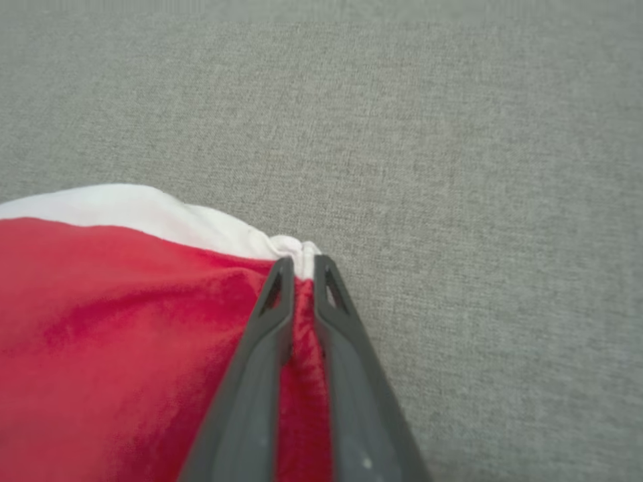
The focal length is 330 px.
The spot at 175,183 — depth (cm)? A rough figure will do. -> 15 centimeters
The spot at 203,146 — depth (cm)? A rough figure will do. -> 15 centimeters
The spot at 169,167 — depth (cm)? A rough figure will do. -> 15 centimeters
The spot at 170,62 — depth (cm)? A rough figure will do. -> 18 centimeters
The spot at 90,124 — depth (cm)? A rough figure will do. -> 17 centimeters
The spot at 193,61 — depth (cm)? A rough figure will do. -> 18 centimeters
